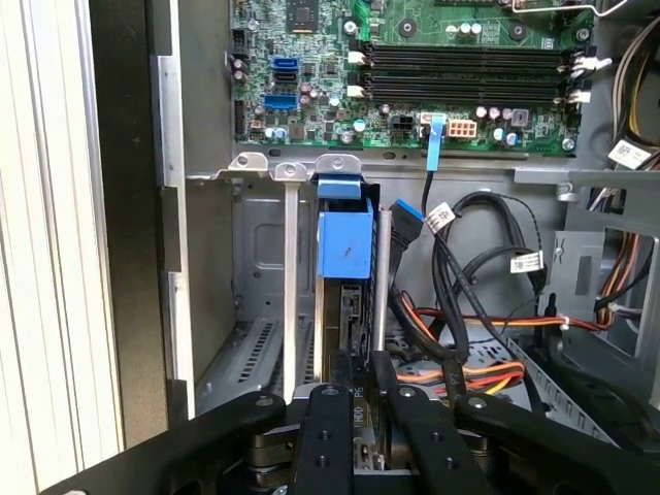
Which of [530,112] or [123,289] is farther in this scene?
[530,112]

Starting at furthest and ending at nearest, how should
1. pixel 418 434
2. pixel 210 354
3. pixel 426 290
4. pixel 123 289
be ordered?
pixel 426 290 → pixel 210 354 → pixel 123 289 → pixel 418 434

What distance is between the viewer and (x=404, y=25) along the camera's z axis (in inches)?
10.78

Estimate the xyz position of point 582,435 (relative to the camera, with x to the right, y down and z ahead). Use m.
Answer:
(0.058, 0.042, 0.093)

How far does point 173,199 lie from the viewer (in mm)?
149

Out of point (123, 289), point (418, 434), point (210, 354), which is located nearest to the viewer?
point (418, 434)

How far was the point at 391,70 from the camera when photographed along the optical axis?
10.80 inches

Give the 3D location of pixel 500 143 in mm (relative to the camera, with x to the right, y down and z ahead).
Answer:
(120, -77, 286)

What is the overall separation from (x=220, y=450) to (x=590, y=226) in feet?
0.899

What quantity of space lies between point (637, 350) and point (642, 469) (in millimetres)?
181

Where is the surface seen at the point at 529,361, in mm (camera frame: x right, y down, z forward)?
(137, 75, 279)

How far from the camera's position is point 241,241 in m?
0.318

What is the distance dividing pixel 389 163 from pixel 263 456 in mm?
238

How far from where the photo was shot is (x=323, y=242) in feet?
0.528

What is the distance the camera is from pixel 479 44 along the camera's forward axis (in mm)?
274

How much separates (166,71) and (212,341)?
0.159 meters

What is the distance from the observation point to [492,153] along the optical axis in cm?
29.5

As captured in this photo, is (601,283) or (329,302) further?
(601,283)

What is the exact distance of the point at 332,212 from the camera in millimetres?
159

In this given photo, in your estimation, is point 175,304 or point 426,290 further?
point 426,290

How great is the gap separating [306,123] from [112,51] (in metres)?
0.167

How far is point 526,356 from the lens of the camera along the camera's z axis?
0.944ft

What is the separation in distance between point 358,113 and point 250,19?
9.7 centimetres
